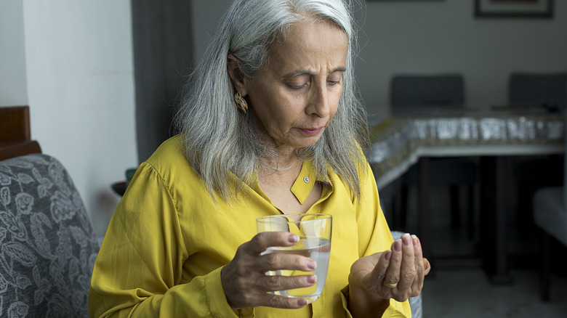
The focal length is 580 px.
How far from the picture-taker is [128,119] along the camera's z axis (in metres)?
2.80

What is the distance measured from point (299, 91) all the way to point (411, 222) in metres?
4.12

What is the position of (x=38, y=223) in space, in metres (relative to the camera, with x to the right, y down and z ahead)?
(-0.54, 0.14, 1.28)

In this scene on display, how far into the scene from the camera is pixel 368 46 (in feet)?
16.5

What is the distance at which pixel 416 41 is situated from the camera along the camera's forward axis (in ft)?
16.5

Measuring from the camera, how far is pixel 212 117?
1173 millimetres

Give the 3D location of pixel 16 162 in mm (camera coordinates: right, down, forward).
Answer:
(-617, 8, 1347)

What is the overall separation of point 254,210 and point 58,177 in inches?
23.9

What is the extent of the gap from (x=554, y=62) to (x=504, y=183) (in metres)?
2.21

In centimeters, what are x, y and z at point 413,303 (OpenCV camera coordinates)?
(33, 37, 149)

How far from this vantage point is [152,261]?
1061 millimetres

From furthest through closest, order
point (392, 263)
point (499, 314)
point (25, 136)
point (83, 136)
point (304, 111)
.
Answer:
point (499, 314)
point (83, 136)
point (25, 136)
point (304, 111)
point (392, 263)

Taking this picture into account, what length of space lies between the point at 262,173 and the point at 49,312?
521mm

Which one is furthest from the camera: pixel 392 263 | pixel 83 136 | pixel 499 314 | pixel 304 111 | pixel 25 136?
pixel 499 314

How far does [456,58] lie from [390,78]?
1.90 feet

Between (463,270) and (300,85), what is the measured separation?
2.86 m

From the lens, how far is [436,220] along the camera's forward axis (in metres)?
5.01

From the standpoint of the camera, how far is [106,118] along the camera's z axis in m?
2.41

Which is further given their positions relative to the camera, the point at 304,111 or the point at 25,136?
the point at 25,136

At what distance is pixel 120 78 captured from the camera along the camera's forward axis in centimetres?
266

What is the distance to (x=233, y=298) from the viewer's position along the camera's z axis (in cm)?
90

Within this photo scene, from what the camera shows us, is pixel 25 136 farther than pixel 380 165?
No
